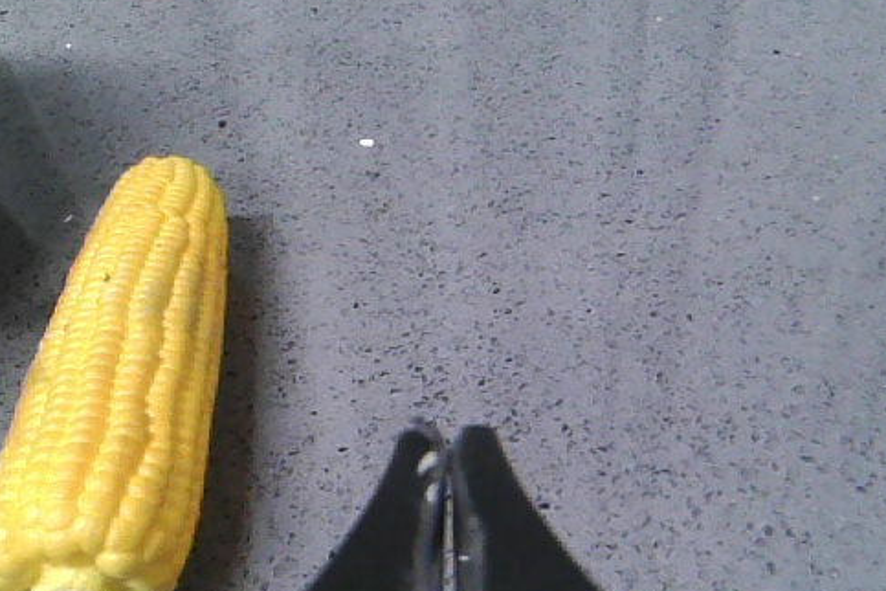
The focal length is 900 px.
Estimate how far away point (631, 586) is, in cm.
22.7
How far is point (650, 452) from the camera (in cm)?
25.6
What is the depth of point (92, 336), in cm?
23.5
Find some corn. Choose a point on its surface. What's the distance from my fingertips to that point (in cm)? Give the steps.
Where the fingertips would meet: pixel (450, 491), depth: about 11.7 cm
Corn: pixel (110, 395), depth: about 22.1 cm
Forward = object depth - fingertip depth = 22.1 - 11.7 = 10.4 cm
Right of the fingertips: about -8.3 cm
Down from the fingertips: about 0.5 cm
Distance = sqrt(forward^2 + right^2 + down^2) = sqrt(10.4^2 + (-8.3)^2 + 0.5^2) = 13.3 cm
